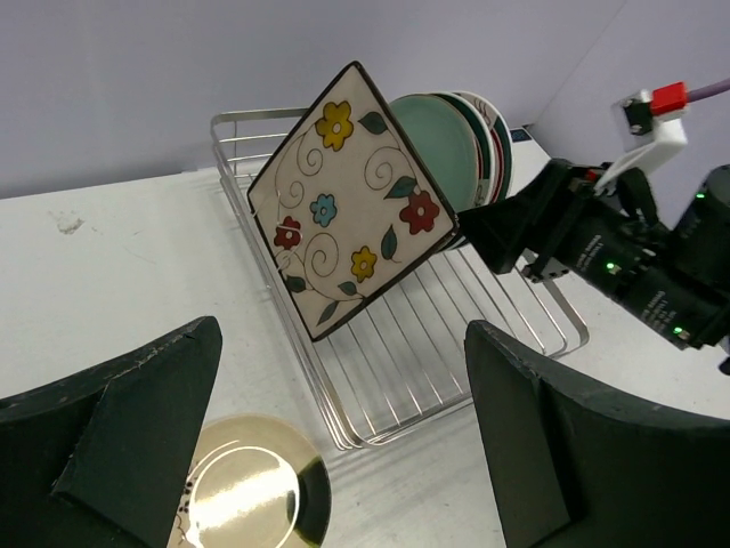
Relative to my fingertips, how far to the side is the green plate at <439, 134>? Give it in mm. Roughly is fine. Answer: right: 98 millimetres
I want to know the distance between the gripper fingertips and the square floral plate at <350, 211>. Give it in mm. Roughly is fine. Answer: approximately 308 millimetres
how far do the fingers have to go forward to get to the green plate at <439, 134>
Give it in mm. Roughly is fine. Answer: approximately 370 millimetres
